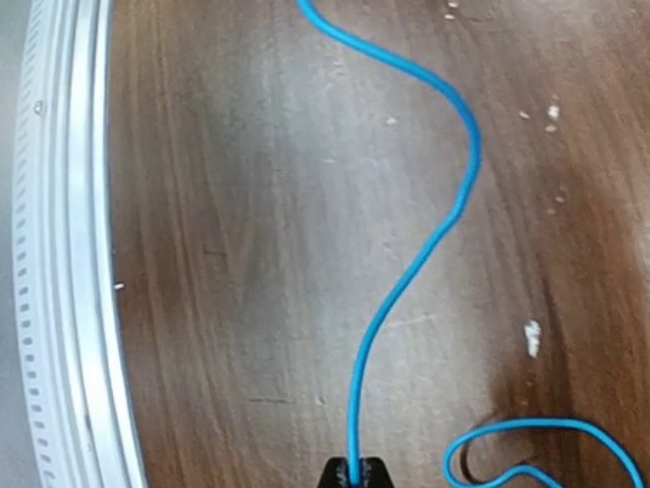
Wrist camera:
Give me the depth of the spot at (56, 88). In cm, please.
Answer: 27.7
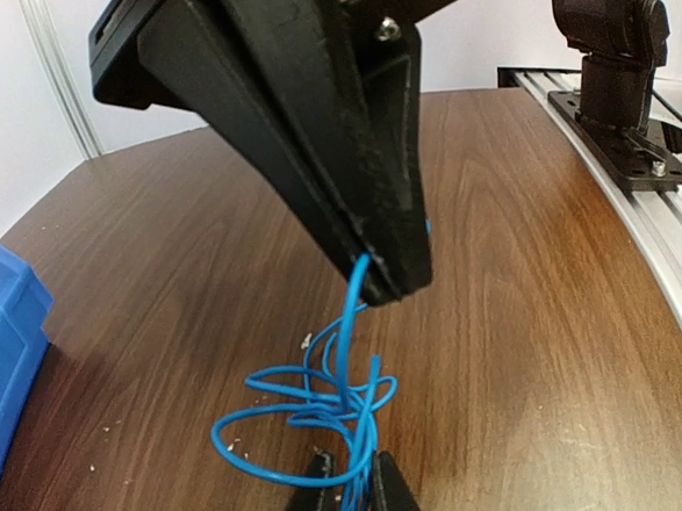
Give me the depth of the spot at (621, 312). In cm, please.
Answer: 15.0
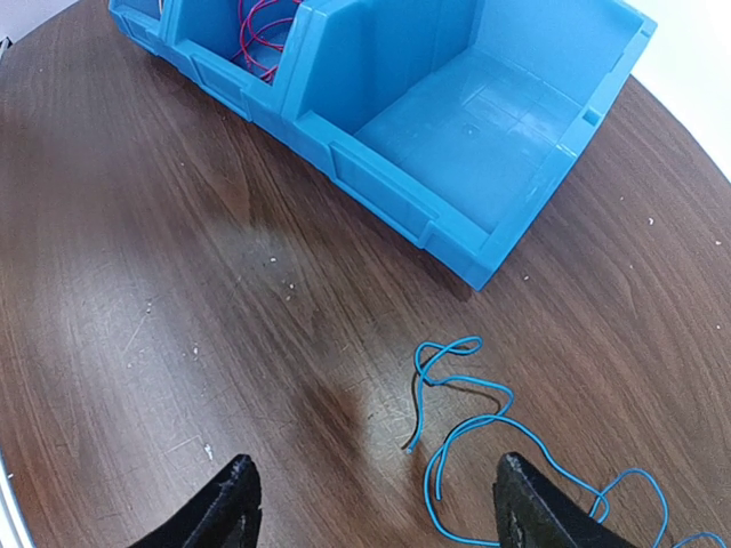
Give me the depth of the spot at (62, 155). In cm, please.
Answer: 27.7
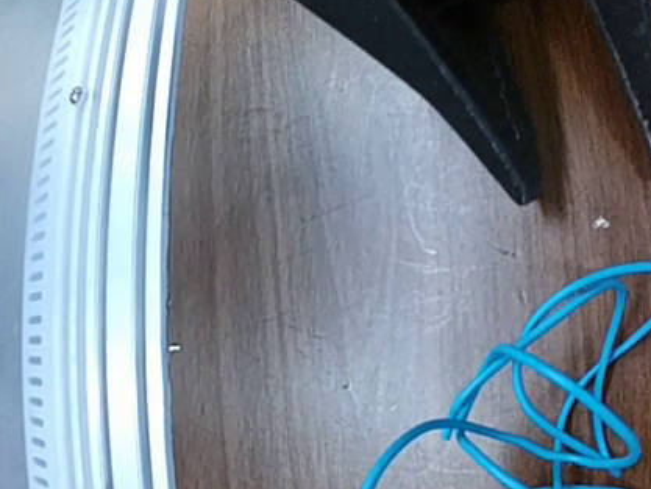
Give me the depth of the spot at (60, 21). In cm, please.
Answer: 30.5
